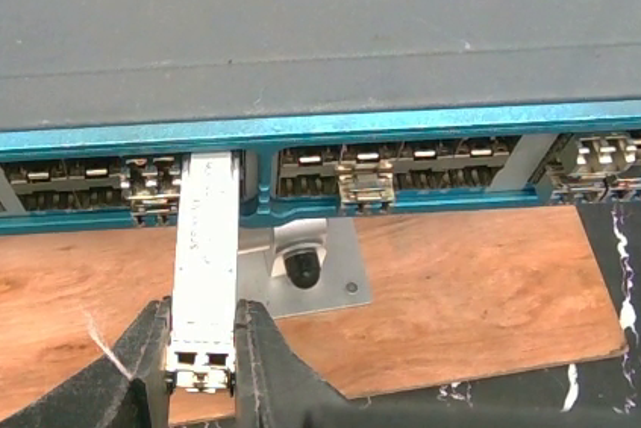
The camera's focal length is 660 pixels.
Q: If I push the brown wooden board near <473, 299> from its right side, will it move toward the centre or away from the centre of the photo?
A: toward the centre
Q: If the image is split into two equal columns numbered 0 and 1 from the right, which holds the plug, column 0 or column 1?
A: column 1
